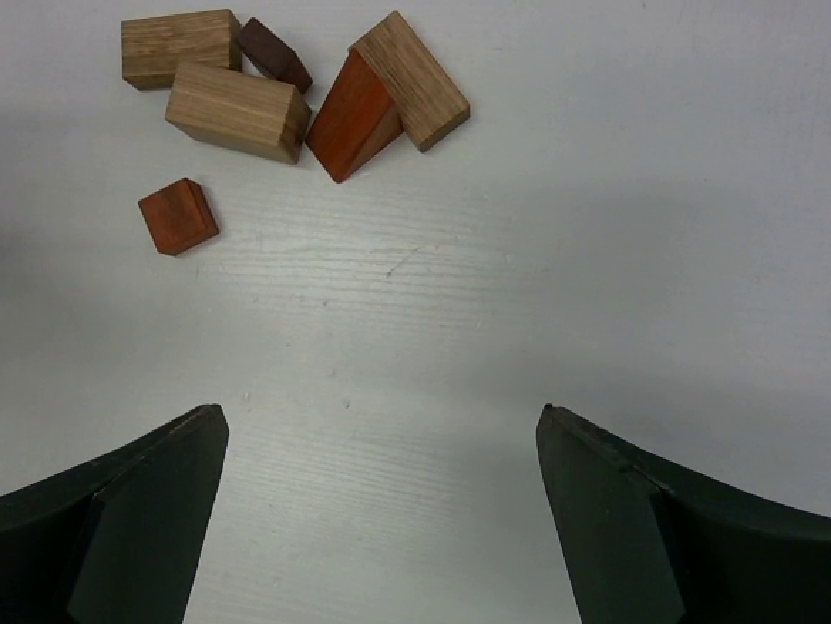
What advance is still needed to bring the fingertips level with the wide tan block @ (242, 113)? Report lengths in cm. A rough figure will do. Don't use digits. Seventeen centimetres
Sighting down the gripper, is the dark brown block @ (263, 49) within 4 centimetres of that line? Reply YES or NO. NO
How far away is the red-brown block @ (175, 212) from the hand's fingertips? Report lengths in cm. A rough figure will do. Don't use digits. Nineteen centimetres
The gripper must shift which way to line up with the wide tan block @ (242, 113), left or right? Left
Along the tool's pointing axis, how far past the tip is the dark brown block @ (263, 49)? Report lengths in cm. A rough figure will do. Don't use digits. Nineteen centimetres
